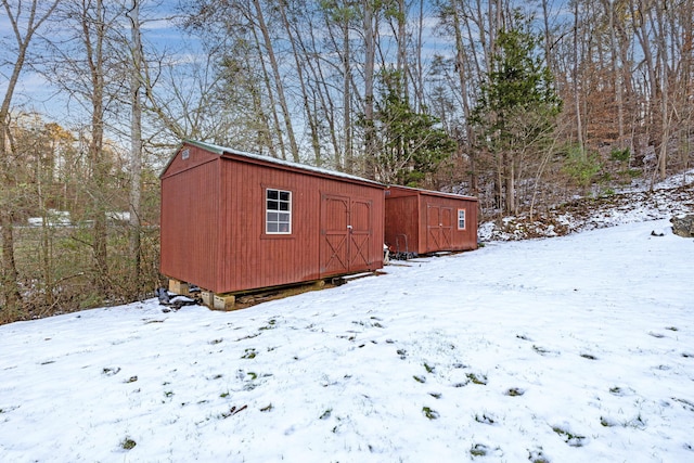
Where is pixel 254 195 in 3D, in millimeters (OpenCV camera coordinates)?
(-1675, -646, 5684)

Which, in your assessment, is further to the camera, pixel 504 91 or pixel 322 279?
pixel 504 91

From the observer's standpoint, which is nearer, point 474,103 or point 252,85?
point 252,85

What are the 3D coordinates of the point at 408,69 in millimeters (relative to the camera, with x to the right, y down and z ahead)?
(3931, -10366, 20188)

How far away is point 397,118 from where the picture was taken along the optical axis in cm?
1466

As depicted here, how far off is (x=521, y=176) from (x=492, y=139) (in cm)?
318

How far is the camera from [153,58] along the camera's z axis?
8.68 metres

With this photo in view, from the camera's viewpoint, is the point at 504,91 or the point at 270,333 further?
the point at 504,91

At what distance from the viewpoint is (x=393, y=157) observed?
1518 centimetres

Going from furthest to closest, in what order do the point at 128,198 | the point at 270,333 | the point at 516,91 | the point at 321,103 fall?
the point at 321,103 > the point at 516,91 > the point at 128,198 > the point at 270,333

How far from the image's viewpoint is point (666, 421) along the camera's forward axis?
213 cm

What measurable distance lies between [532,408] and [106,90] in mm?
11190

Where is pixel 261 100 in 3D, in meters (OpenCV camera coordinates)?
(-3.29, -5.08, 12.17)

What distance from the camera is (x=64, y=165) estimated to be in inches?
299

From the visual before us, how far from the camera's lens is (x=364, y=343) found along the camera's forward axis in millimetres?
3652

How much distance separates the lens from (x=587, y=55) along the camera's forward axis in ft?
69.6

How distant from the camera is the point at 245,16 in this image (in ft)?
42.9

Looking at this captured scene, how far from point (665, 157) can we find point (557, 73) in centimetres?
942

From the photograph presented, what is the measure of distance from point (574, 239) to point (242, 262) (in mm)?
13360

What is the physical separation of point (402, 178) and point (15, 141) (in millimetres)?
13479

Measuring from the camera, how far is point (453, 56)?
20656 mm

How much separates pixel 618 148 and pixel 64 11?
27.0 m

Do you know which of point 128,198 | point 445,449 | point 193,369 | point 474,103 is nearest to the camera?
point 445,449
